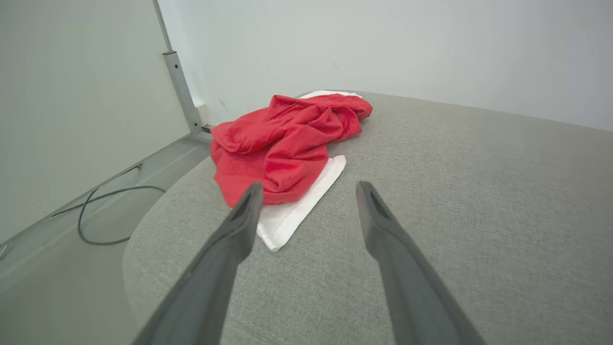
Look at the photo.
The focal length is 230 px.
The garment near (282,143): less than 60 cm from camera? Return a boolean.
True
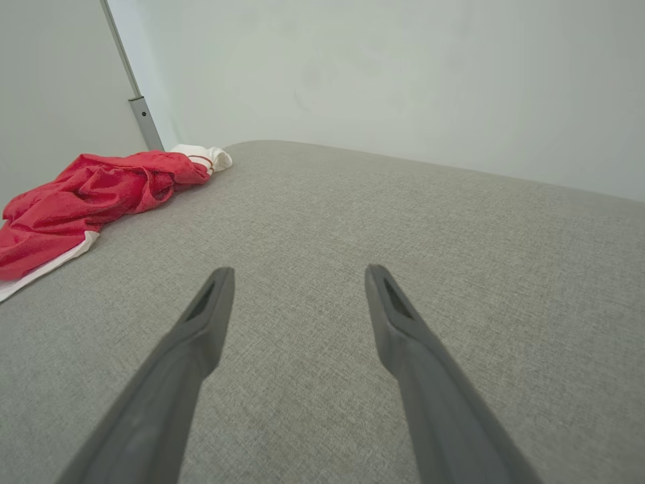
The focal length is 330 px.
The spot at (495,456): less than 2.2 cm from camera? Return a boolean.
False
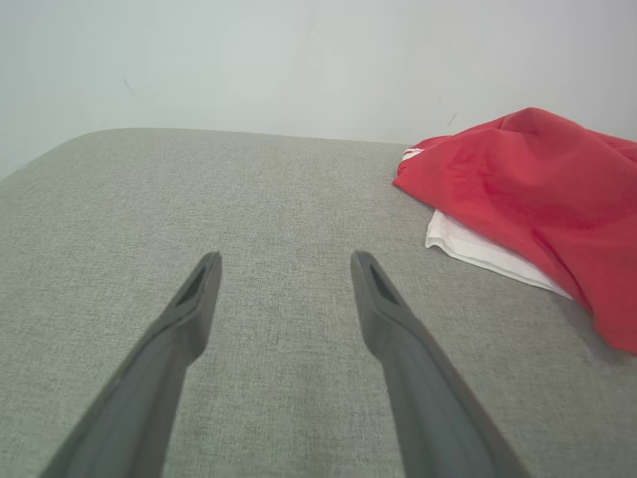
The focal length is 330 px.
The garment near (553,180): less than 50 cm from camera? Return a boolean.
True
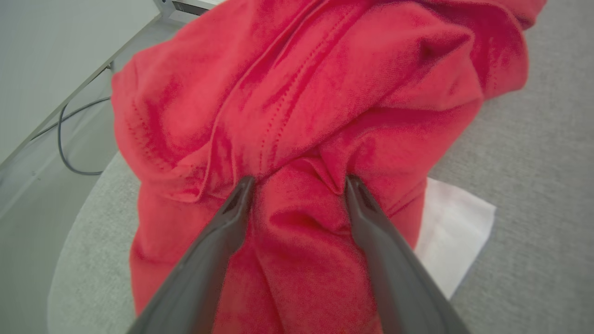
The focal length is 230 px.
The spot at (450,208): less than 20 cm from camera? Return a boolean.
True
